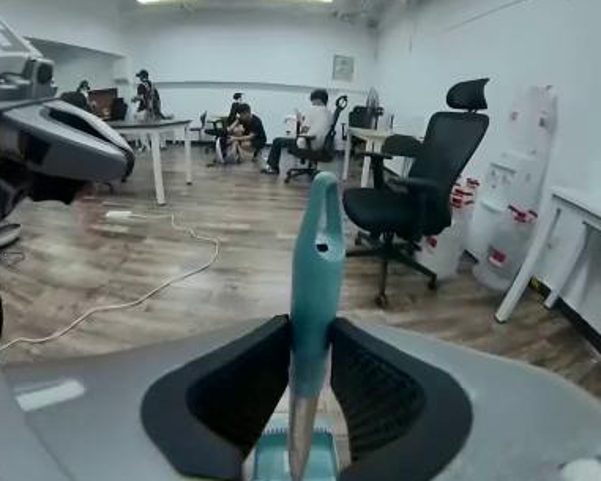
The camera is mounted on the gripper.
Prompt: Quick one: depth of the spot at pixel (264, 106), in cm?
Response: about 465.2 centimetres

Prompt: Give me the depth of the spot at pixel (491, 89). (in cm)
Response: about 147.8 centimetres

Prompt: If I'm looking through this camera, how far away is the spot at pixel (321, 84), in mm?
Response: about 4411 millimetres

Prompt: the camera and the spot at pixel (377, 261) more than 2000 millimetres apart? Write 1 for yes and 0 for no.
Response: 0

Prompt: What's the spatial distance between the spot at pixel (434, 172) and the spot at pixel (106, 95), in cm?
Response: about 690.6 centimetres

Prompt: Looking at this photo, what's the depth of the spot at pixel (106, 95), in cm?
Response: about 417.7 centimetres

